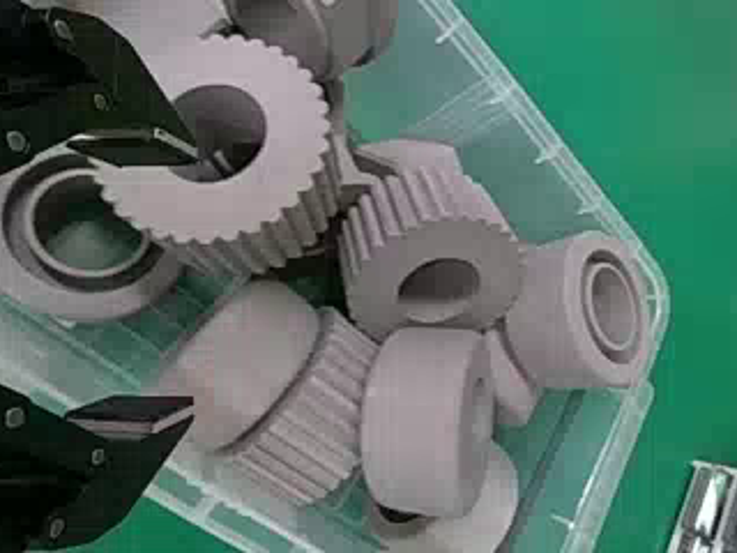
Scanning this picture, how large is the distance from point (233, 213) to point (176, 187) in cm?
2.8

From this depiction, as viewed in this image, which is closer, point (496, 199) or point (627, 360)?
point (627, 360)

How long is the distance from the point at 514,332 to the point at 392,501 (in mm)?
123

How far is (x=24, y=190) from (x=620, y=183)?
1.792 feet

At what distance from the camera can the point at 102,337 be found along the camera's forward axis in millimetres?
306

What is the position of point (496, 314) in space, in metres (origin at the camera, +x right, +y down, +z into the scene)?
(0.080, 0.024, 0.304)

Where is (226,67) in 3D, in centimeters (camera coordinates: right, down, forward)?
(-6.4, -9.6, 23.5)

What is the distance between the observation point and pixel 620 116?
0.560m

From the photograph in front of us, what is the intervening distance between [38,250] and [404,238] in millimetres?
179

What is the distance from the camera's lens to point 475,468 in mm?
268

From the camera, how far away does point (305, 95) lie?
0.228 meters

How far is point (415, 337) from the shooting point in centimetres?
26.5

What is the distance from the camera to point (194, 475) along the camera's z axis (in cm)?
20.0

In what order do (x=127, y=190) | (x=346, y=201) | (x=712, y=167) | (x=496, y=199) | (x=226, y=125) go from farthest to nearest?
(x=712, y=167)
(x=496, y=199)
(x=346, y=201)
(x=226, y=125)
(x=127, y=190)

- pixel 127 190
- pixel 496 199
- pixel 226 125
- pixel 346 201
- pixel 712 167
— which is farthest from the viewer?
pixel 712 167

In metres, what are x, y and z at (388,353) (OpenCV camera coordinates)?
(0.011, 0.040, 0.258)

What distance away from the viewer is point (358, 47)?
28.6 centimetres

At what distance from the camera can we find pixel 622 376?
0.290 meters

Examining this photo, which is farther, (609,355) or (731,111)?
(731,111)

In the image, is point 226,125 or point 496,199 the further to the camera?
point 496,199

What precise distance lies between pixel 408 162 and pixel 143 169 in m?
0.157

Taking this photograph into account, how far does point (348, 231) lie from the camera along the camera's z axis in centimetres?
29.0

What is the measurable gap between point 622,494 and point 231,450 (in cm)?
43.6
